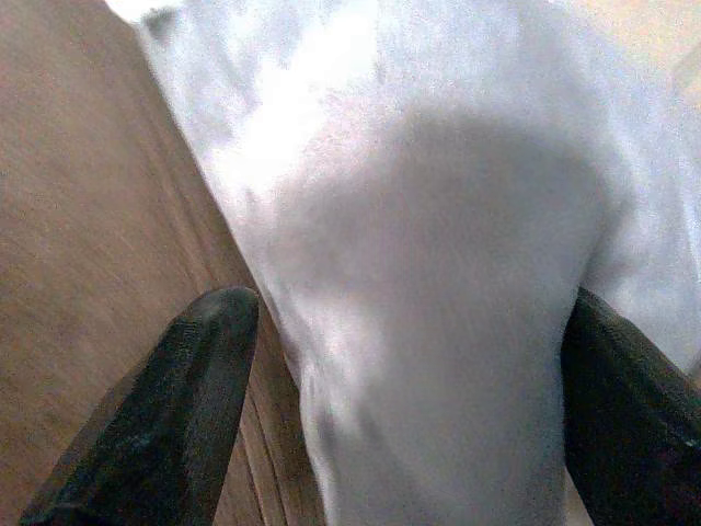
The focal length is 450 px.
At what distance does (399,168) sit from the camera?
0.292 feet

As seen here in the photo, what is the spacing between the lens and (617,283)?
100 millimetres

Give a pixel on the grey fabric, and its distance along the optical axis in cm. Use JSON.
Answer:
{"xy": [427, 219], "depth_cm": 8.5}

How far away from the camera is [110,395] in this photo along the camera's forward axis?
0.217 ft

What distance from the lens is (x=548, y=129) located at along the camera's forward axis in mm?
98

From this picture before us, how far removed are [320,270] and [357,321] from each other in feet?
0.050

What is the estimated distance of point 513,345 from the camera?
79 mm

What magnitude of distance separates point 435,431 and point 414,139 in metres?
0.056

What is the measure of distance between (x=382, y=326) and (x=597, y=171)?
2.40 inches

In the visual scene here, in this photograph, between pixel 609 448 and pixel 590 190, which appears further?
pixel 590 190

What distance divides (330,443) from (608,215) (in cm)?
7.9

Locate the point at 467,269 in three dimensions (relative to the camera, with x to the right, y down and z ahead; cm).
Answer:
(2.0, 0.1, 8.0)

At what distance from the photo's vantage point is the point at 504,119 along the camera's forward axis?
0.307 ft

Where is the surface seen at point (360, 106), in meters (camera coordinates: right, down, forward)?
(0.002, -0.035, 0.101)

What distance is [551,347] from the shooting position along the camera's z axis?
8.0 centimetres

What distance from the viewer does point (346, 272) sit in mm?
92
